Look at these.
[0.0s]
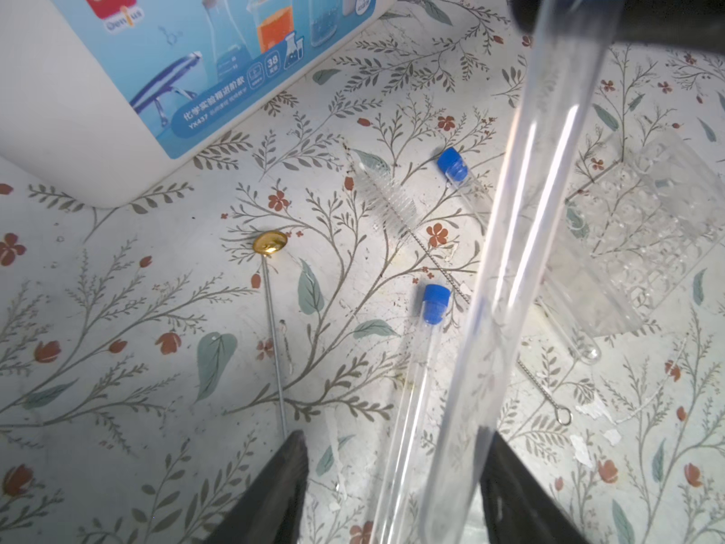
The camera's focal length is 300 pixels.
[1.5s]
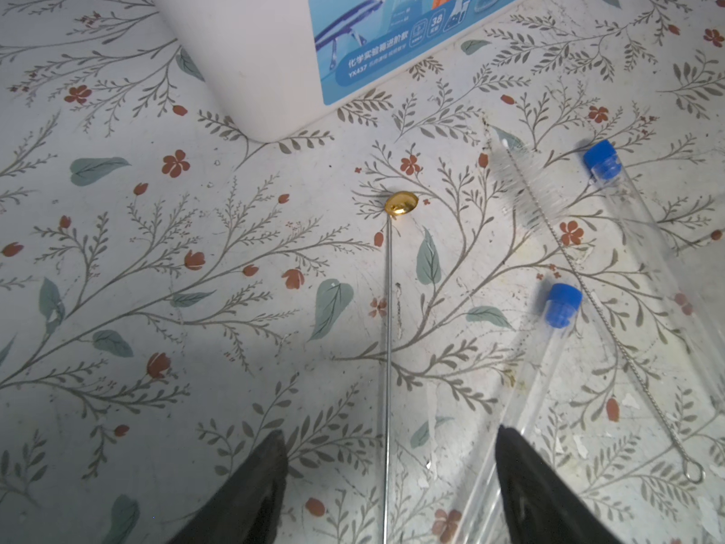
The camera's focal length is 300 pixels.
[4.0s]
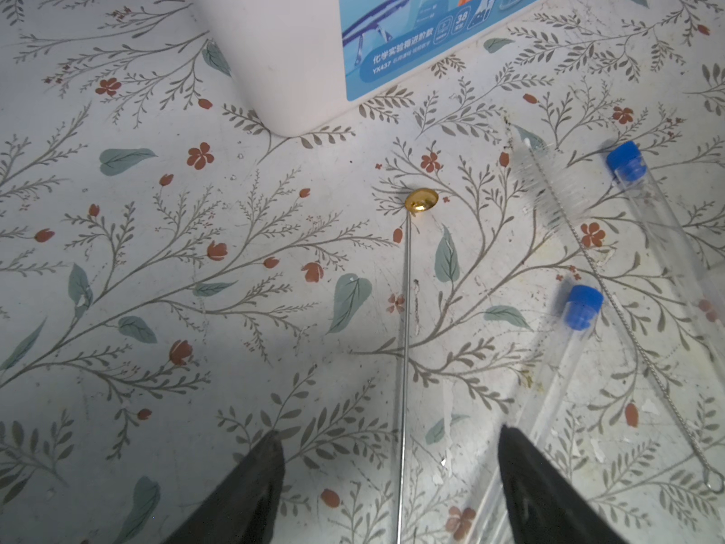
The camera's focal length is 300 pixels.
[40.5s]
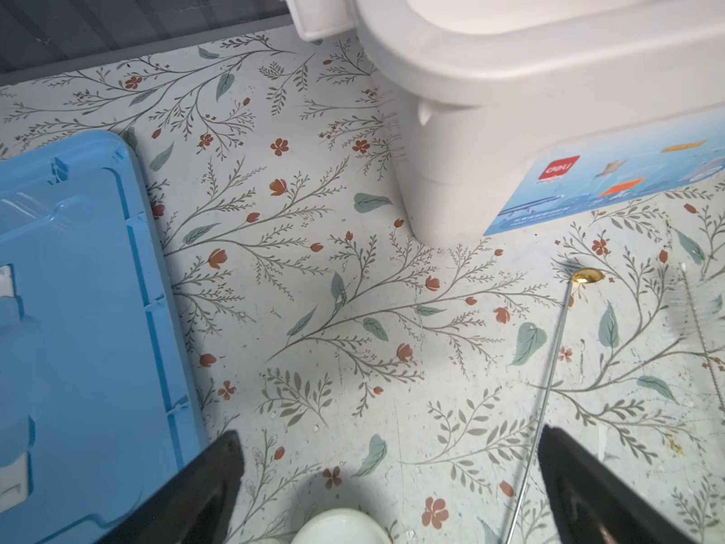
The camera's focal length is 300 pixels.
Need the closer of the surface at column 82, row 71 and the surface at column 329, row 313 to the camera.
the surface at column 329, row 313
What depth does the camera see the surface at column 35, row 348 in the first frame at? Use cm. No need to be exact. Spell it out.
seventeen centimetres
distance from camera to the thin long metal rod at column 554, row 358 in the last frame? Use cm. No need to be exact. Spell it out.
twenty centimetres
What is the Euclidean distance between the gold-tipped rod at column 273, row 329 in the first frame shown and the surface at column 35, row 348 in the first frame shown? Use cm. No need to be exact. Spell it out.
twelve centimetres
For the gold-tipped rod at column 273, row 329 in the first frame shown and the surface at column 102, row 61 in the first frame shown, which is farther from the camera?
the gold-tipped rod at column 273, row 329 in the first frame shown
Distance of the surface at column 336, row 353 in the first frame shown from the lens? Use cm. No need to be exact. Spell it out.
eighteen centimetres
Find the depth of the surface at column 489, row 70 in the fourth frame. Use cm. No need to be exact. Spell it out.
eight centimetres
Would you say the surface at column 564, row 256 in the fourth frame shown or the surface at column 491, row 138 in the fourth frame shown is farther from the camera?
the surface at column 564, row 256 in the fourth frame shown
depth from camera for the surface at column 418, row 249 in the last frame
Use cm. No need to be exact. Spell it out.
twenty-four centimetres
